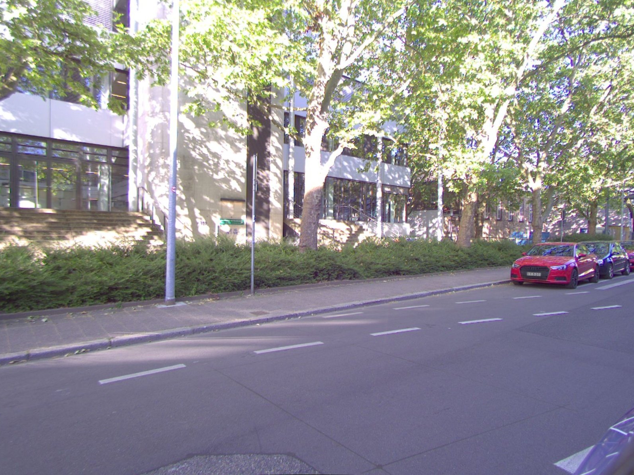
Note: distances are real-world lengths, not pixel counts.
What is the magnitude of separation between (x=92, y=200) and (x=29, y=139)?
4.21m

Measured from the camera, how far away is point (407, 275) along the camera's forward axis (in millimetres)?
13472

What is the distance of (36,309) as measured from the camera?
21.8 ft

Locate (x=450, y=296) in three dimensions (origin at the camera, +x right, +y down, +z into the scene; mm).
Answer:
(3488, 1487, 10423)

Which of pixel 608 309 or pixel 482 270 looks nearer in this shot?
pixel 608 309

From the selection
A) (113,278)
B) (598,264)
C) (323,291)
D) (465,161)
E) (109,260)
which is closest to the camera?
(113,278)

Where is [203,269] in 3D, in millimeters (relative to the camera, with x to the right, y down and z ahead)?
(-2621, 715, 8992)

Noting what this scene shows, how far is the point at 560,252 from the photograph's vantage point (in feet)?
48.9

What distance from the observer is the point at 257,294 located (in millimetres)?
9226

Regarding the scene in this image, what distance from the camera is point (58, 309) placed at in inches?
267

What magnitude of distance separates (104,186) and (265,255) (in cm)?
1345

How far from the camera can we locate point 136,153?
16.1 m

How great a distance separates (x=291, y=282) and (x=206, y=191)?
28.3 ft

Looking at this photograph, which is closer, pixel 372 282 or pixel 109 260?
pixel 109 260

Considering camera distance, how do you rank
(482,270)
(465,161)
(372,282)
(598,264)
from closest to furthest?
(372,282)
(598,264)
(482,270)
(465,161)

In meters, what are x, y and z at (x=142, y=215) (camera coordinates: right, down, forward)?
(-7.11, -0.86, 15.80)

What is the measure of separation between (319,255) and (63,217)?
941 centimetres

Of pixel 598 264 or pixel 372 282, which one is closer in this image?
pixel 372 282

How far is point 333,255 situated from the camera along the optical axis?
1142 centimetres

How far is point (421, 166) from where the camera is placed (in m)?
42.5

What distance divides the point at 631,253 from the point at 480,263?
804 centimetres

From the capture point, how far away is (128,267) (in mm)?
8252

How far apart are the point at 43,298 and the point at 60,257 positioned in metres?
1.43
